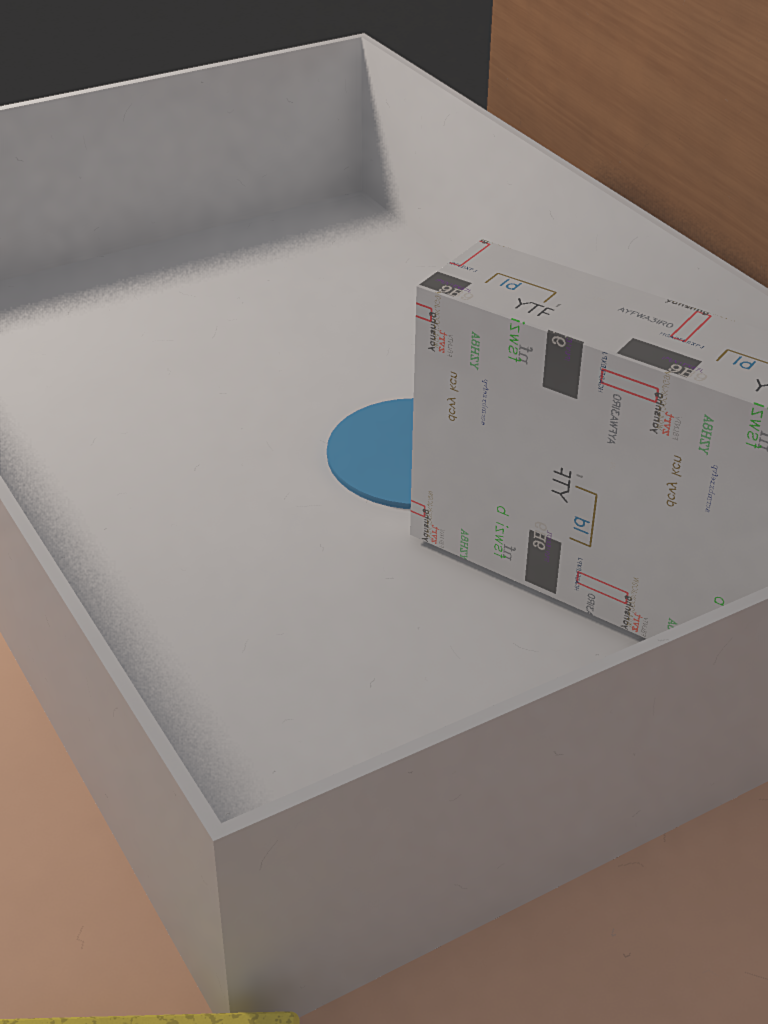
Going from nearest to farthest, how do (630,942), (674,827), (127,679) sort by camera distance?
(127,679) < (630,942) < (674,827)

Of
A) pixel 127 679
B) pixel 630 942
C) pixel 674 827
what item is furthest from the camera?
pixel 674 827

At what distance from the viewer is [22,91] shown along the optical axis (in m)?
2.988

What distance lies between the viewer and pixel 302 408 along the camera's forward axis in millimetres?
870

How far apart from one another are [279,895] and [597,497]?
0.262 metres

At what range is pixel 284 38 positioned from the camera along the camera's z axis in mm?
3236

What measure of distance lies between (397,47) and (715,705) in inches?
111.62

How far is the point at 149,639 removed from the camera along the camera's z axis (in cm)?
71.2

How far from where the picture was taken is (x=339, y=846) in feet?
1.659

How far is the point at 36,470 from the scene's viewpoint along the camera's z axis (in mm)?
819

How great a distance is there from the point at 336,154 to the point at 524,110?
0.765 feet

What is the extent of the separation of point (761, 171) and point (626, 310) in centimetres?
35.7

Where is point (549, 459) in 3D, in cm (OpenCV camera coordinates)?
(7.8, -2.5, 68.5)

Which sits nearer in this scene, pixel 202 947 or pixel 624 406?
pixel 202 947

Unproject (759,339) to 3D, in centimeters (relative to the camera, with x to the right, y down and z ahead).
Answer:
(16.5, -7.6, 64.2)

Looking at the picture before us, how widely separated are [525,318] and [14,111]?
0.438 m

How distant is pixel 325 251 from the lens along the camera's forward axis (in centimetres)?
102.5

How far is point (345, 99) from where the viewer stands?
3.445 ft

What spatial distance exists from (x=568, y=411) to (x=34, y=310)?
1.436ft

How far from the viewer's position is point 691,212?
104.6 cm

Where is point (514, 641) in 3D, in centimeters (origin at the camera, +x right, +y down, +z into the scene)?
(6.4, 6.3, 71.3)

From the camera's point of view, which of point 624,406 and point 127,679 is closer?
point 127,679

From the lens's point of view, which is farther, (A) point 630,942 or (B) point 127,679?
(A) point 630,942
